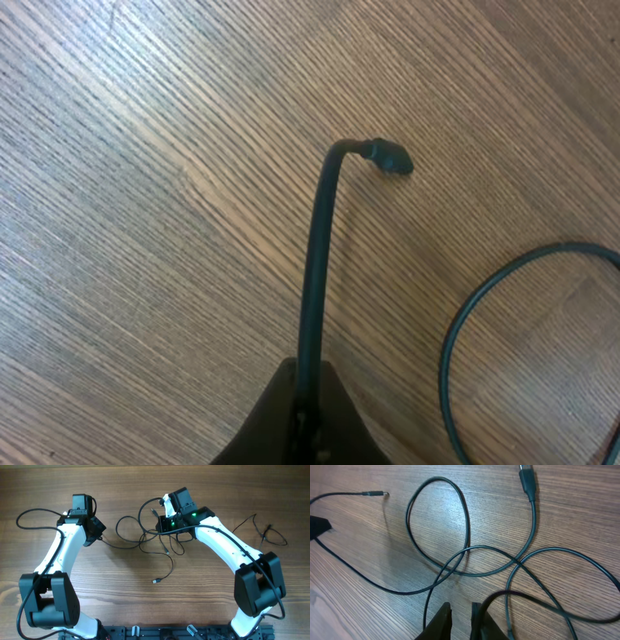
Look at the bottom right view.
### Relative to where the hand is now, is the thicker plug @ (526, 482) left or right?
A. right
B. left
A. right

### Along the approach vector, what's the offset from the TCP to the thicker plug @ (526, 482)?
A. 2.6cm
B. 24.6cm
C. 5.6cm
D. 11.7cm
D. 11.7cm

